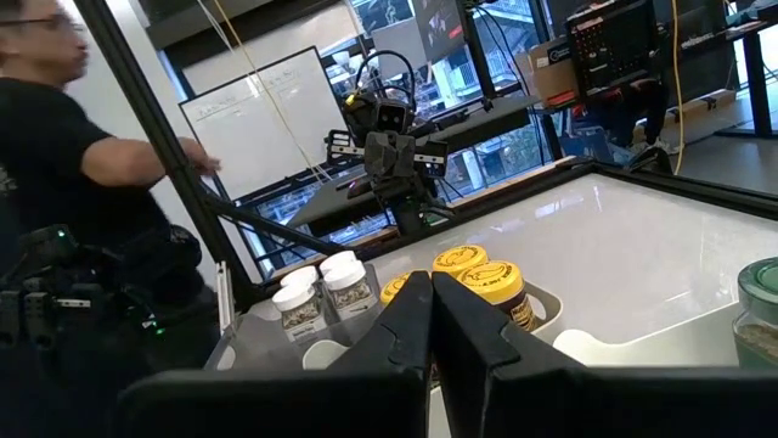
Input: How broad is the white-lidded spice jar at [353, 296]?
A) 42 mm
B) 85 mm
Output: A
Input: Pick the farther one: the white-lidded spice jar at [353, 296] or the yellow-lidded spice jar at [492, 279].
A) the white-lidded spice jar
B) the yellow-lidded spice jar
Output: A
